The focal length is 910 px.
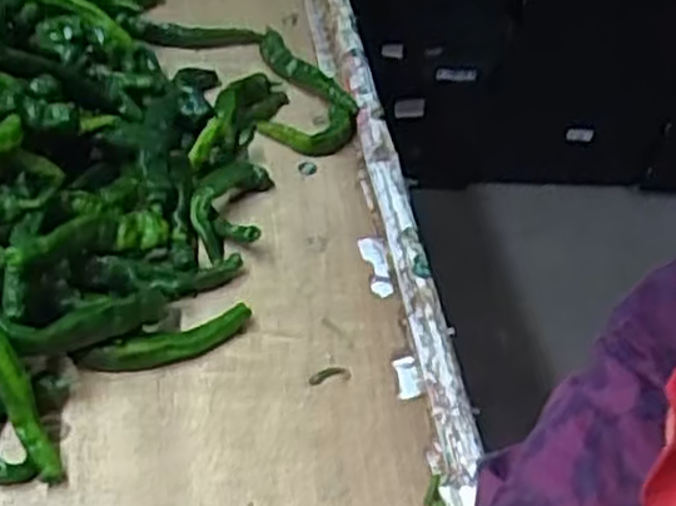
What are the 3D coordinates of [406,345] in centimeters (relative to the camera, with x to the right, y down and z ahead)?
(5.0, 6.7, 66.7)

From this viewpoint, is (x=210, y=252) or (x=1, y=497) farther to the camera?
(x=210, y=252)

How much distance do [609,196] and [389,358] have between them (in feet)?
5.204

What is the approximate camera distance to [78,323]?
582 mm

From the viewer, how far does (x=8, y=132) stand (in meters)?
0.607

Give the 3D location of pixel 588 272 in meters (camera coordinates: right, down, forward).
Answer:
(0.523, 0.040, 1.913)

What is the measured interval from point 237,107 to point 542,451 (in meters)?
0.505

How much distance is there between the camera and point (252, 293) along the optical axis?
68.3 cm

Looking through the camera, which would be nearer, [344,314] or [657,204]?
[344,314]

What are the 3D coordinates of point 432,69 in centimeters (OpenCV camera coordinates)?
(19.2, -37.3, 185.0)

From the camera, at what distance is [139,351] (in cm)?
61.3

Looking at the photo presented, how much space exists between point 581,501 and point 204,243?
40.2cm

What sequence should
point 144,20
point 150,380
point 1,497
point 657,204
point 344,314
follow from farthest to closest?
point 657,204 > point 144,20 > point 344,314 > point 150,380 > point 1,497

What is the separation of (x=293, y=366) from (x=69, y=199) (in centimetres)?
20.4

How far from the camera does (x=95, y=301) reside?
62.4 cm

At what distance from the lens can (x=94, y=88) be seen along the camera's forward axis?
0.755 m

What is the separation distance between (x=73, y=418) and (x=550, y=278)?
56.90 inches

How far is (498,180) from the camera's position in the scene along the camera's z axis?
6.885 ft

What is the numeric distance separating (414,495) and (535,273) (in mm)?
1383

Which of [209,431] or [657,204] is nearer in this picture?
[209,431]

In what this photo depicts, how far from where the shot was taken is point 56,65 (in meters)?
0.729

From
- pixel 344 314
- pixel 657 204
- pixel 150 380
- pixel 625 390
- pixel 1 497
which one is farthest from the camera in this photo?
pixel 657 204

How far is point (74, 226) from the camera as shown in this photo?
0.621 m
